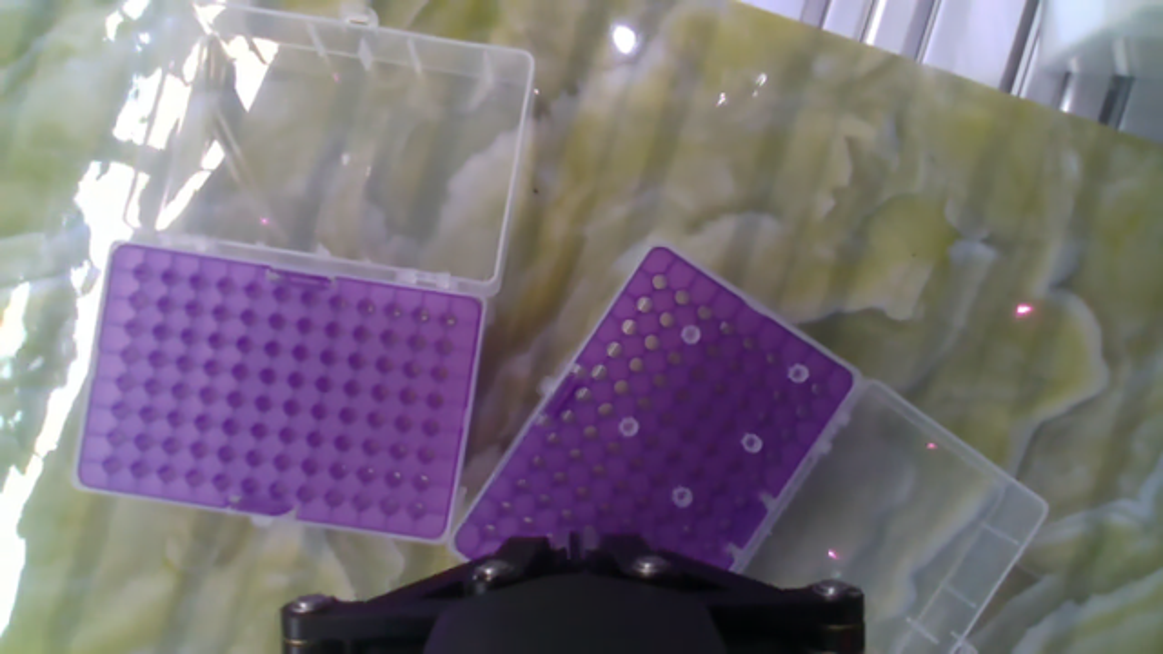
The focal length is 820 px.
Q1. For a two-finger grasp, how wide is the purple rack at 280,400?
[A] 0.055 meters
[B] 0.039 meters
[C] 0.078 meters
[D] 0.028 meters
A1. C

